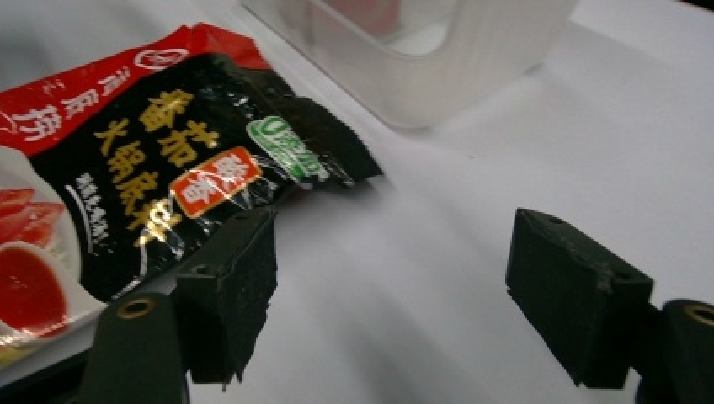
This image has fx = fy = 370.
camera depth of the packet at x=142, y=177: 15 cm
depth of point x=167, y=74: 17 cm
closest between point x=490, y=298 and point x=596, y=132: Point x=490, y=298
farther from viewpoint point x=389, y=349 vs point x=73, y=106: Point x=73, y=106
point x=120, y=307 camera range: 6 cm
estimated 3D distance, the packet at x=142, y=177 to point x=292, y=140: 6 cm
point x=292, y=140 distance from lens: 16 cm
